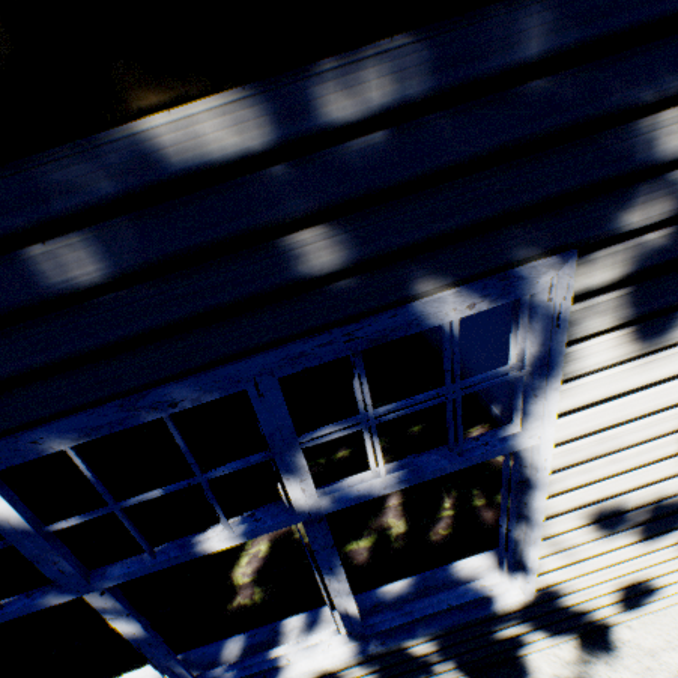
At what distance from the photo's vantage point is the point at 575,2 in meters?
1.16

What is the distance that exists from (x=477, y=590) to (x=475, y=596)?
0.12 ft

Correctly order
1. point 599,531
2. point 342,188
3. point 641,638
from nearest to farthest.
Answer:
point 342,188
point 599,531
point 641,638

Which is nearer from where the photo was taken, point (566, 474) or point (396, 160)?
point (396, 160)

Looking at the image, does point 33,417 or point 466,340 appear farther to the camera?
point 466,340

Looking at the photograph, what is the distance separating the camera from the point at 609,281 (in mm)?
1602

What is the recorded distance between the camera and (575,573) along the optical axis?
262 centimetres

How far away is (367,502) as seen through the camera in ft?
14.0

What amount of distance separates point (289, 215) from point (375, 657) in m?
2.52

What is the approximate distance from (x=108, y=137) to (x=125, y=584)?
13.7ft

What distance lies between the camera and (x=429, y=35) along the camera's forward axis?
3.62 feet

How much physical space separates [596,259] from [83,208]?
141cm

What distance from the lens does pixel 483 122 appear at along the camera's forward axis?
1.23 m

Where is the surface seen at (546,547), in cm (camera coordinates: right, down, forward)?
(101, 104, 239)

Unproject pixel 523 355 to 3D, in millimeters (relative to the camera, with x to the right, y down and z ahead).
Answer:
(687, 72, 1901)

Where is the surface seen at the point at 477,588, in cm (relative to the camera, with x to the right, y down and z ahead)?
(75, 138, 262)

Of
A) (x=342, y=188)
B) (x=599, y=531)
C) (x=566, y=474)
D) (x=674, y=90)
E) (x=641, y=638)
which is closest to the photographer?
(x=342, y=188)

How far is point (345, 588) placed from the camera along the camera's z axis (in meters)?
2.20

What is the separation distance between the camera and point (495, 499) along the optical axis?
4079 mm

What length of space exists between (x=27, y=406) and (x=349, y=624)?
1962 mm

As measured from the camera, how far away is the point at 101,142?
100 cm

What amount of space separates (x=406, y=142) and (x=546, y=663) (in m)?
3.34

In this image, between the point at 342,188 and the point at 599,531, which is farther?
the point at 599,531
